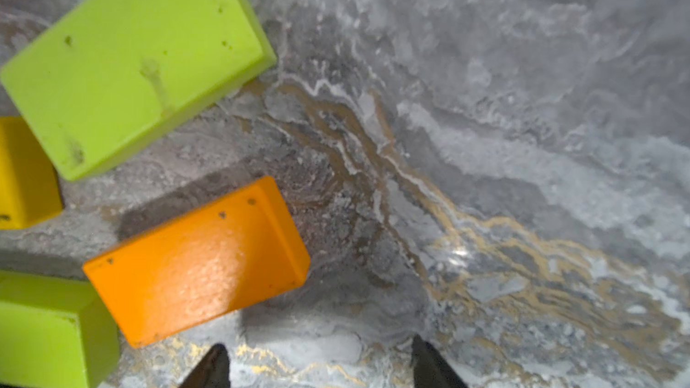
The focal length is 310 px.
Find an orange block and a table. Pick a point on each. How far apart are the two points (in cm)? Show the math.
Orange block: at (196, 259), depth: about 8.0 cm
Table: at (564, 154), depth: about 8.6 cm
Gap in the image plane: about 10.4 cm
Depth gap = 8.6 - 8.0 = 0.6 cm
Total distance = sqrt(gap in the image plane^2 + depth gap^2) = sqrt(10.4^2 + 0.6^2) = 10.4 cm
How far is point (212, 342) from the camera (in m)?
0.108
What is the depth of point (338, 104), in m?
0.087
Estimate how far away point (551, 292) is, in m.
0.095
